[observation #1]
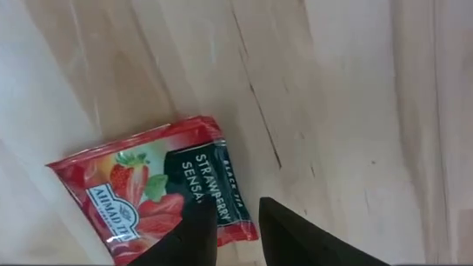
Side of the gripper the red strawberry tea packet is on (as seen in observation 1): left
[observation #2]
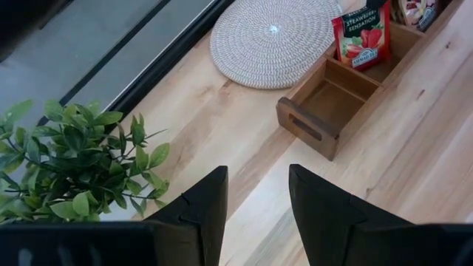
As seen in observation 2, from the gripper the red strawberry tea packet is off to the right.
